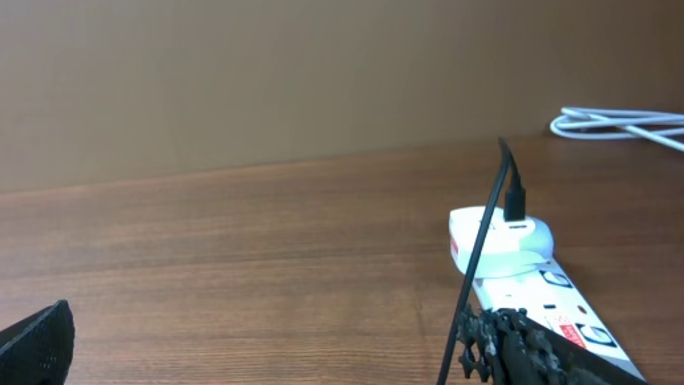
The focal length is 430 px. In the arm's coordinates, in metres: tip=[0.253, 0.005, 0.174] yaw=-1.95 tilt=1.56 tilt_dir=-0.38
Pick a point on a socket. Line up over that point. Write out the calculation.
Socket: pixel (531, 279)
Going straight down, the gripper lands: below the image
Offset right in the image ≈ 0.160 m
Offset up in the image ≈ 0.178 m
Image right, in the arm's axes = (cos(yaw), sin(yaw)) = (cos(-1.95), sin(-1.95)) = (-0.370, -0.929)
Image up, in the arm's axes = (-sin(yaw), cos(yaw)) = (0.929, -0.370)
Move = offset right · image right + offset up · image up = 0.160 · (-0.370, -0.929) + 0.178 · (0.929, -0.370) = (0.106, -0.215) m
Goal = tip + move = (0.253, 0.005) + (0.106, -0.215) = (0.359, -0.210) m
Distance to move = √(0.106² + (-0.215)²) = 0.240 m
Already lined up (within 0.02 m)? 0.240 ≥ 0.02, so no
